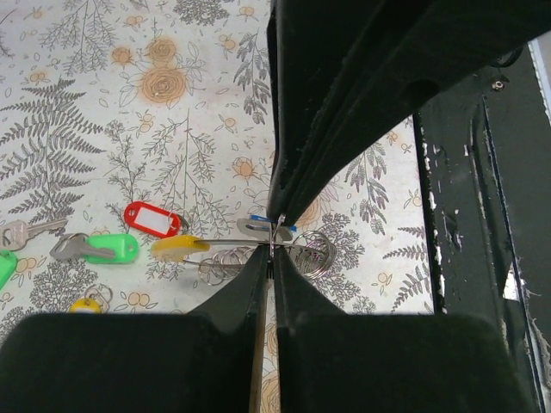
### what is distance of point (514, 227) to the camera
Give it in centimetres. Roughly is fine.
Approximately 27 cm.

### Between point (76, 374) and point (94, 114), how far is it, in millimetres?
Roughly 327 mm in a straight line.

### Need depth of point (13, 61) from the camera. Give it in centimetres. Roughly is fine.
32 cm from the camera.

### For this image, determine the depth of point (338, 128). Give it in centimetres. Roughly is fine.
It's 9 cm away.

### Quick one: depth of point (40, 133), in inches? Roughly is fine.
Depth: 12 in.

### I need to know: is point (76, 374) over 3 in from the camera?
Nope

